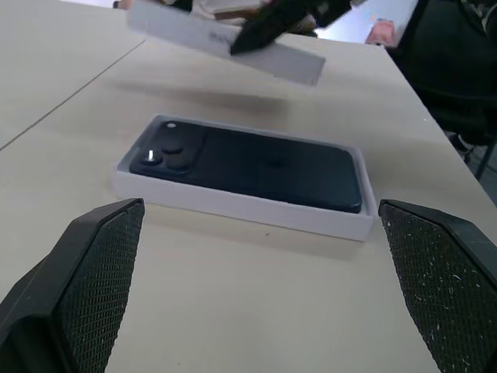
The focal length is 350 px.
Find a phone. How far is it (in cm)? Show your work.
Location: (275, 168)
Endpoints: (139, 145), (357, 182)
Size in pixels = √((357 - 139)² + (182 - 145)²) = 221 px
Physical size ≈ 16.0 cm
Depth = focal length · physical size / size in pixels = 350 · 16.0 / 221 = 25.3 cm
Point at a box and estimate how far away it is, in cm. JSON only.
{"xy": [158, 192], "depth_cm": 23.1}
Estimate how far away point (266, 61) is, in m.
0.32
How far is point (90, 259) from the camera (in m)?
0.07
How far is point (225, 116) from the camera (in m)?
0.35
